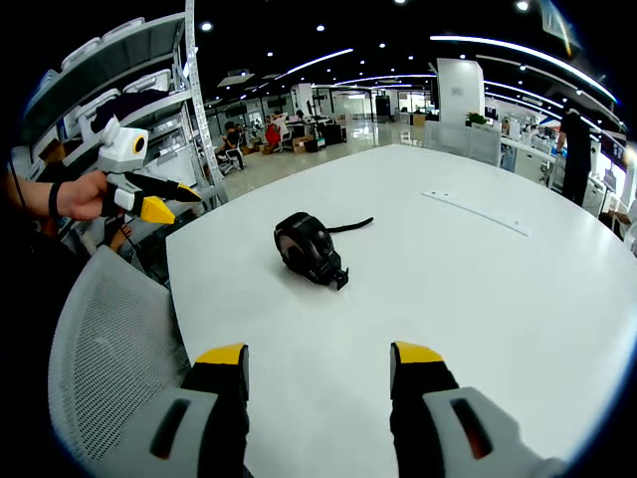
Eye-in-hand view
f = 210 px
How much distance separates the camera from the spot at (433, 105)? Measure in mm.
Looks like 3945 mm.
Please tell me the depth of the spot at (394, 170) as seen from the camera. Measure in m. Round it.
Its depth is about 0.65 m.
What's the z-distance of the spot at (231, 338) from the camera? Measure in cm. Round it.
Looks like 23 cm.
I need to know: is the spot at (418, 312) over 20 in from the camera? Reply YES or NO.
NO
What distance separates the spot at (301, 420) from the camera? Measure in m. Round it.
It's 0.15 m away.
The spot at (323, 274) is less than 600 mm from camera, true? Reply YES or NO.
YES
